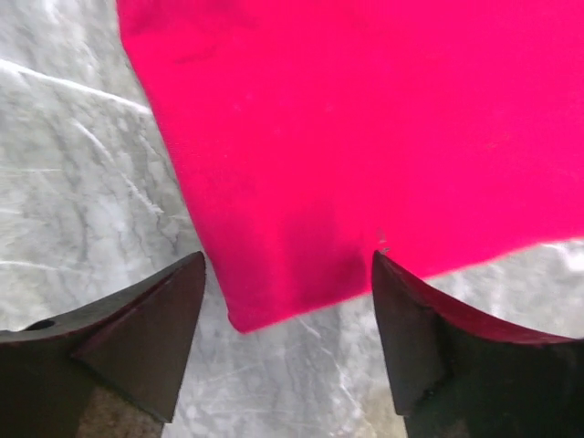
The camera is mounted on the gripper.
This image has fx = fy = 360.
(1) Checking: how far is pixel column 530, row 144 from my camera right now? Use a full sentence.
Solution: The z-distance from the camera to pixel column 530, row 144 is 16 centimetres.
(2) Which one is deeper in the image, pixel column 206, row 165 or pixel column 317, row 355? Use a full sentence.
Solution: Between pixel column 206, row 165 and pixel column 317, row 355, the one that lies farther from the camera is pixel column 317, row 355.
(3) How far away from the viewer does pixel column 537, row 136 sit? Use a full sentence.
Solution: Judging by eye, pixel column 537, row 136 is 16 centimetres from the camera.
(4) What's the depth to pixel column 254, row 144? Use a full sentence.
Solution: The camera sees pixel column 254, row 144 at a depth of 14 centimetres.
(5) How far from the camera would you say pixel column 71, row 109 is? Use a full sentence.
Solution: From where the picture was taken, pixel column 71, row 109 is about 13 centimetres away.
